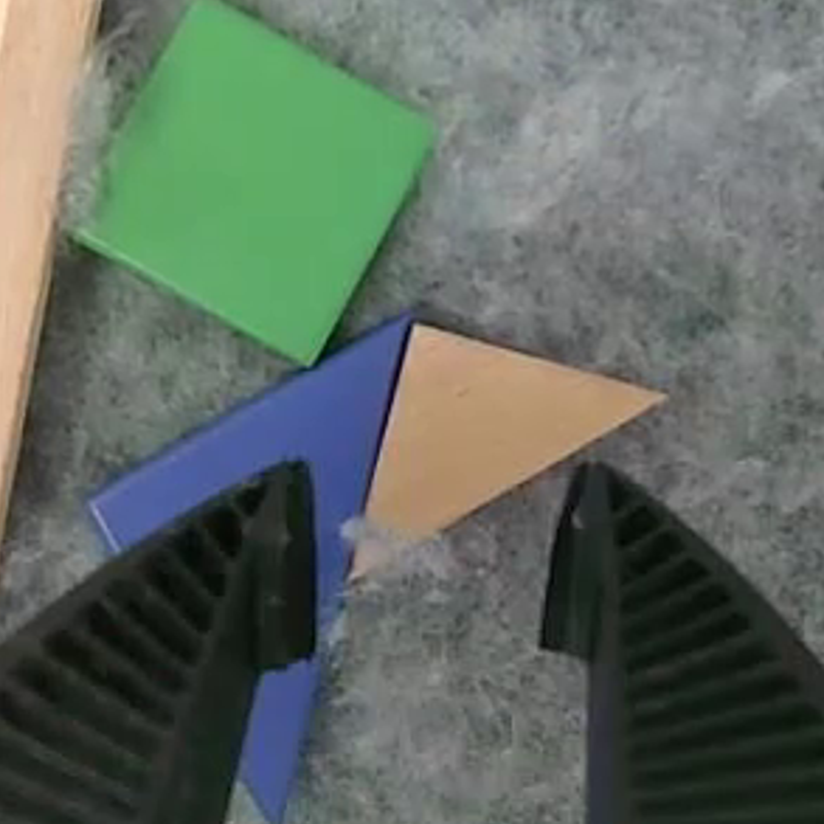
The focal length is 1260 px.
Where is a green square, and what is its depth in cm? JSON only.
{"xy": [260, 170], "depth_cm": 16.3}
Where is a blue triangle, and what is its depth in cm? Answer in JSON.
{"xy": [324, 417], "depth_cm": 16.2}
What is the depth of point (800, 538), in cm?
17.8
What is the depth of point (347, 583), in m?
0.162
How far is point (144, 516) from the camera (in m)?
0.159
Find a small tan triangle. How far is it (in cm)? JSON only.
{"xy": [485, 417], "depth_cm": 16.5}
